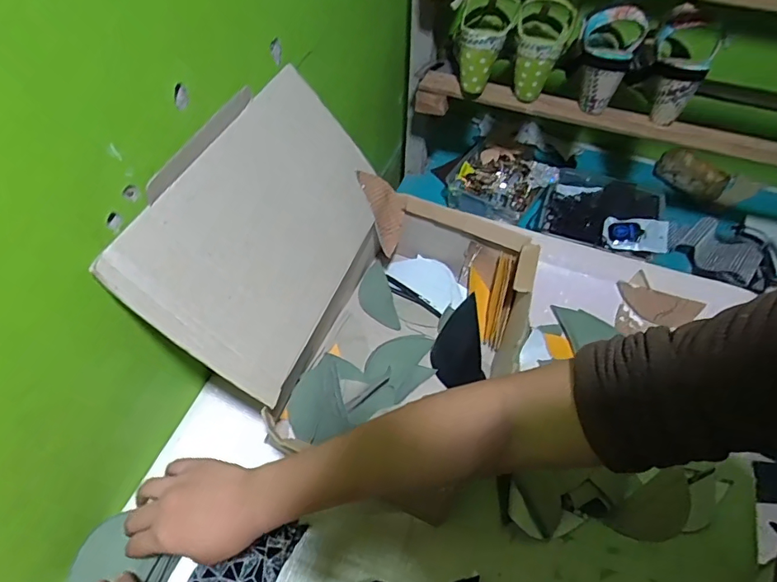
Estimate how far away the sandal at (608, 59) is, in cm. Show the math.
Edge pixels: (634, 4), (580, 109)
Actual size ~ 16.4 cm
Apparent size = sqrt((634 - 580)**2 + (109 - 4)**2) = 118 px
Focal length ~ 490 px
Depth = focal length * actual size / apparent size = 490 * 16.4 / 118 = 68.1 cm
